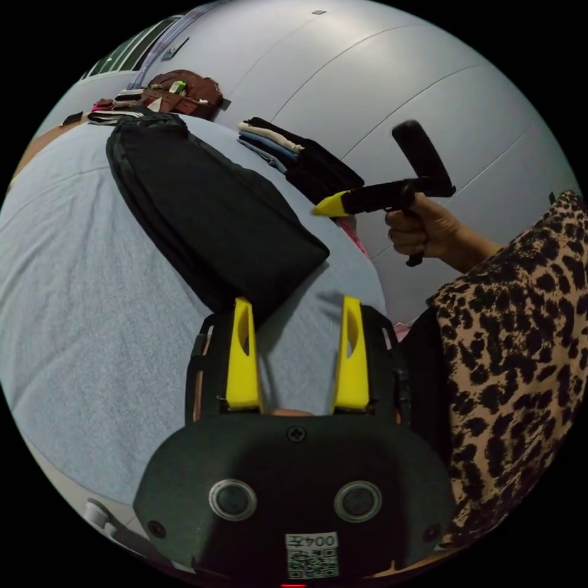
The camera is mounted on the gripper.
Input: How far from the camera would you say the surface at <274, 403> is?
1. 648 mm
2. 181 mm
3. 342 mm
Output: 2
Input: how far is it the surface at <154, 256> to the surface at <274, 403>
1. 115 mm
2. 944 mm
3. 468 mm
4. 232 mm
Output: 4
Input: Is the distance from the camera to the surface at <154, 256> smaller than the distance from the camera to the surface at <293, 264>?
1. Yes
2. No
Output: 1
Input: What depth would a depth sensor at the camera report for the surface at <267, 197>?
1. 771 mm
2. 387 mm
Output: 2
Input: What distance is the surface at <166, 314> from the camera at?
1. 148 mm
2. 99 mm
Output: 1
Input: Find the distance between the surface at <411, 269> and the camera.
1. 1042 mm
2. 350 mm
3. 604 mm
Output: 1
Input: depth of the surface at <342, 176>
1. 693 mm
2. 5349 mm
3. 2707 mm
4. 1370 mm
Output: 1
